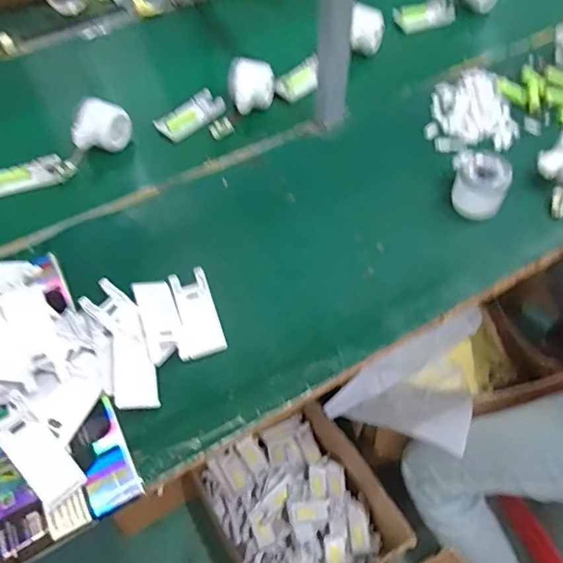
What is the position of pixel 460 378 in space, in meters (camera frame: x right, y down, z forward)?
(0.305, 0.166, 0.891)

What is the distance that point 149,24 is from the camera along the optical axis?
3.122ft

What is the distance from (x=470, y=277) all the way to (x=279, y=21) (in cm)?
75.2

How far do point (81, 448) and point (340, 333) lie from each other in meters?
0.280

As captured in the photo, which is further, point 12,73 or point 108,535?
point 108,535

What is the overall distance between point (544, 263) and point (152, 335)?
0.455 meters

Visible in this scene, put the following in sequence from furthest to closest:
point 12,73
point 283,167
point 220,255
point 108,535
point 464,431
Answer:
point 108,535
point 12,73
point 464,431
point 283,167
point 220,255

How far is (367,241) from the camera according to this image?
62.1 cm

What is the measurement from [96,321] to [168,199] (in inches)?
7.76

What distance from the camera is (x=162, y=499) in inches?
44.82

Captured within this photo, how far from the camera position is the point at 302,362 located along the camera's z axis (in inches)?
21.16

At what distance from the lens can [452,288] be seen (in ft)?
1.922

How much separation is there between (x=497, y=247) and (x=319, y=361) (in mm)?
263

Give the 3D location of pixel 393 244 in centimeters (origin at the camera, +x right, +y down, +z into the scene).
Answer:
(13.2, -4.3, 61.9)

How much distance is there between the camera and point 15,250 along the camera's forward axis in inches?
24.99

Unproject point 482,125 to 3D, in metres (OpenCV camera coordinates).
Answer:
(0.283, -0.219, 0.738)

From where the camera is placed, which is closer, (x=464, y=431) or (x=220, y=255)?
(x=220, y=255)

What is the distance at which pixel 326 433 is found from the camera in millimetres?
1120

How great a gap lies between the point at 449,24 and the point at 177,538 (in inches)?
45.29

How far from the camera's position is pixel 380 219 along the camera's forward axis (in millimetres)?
641

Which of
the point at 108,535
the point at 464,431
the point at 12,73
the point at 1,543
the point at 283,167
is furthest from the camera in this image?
the point at 108,535

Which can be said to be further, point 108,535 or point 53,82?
point 108,535

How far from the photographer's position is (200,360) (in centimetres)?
54.0
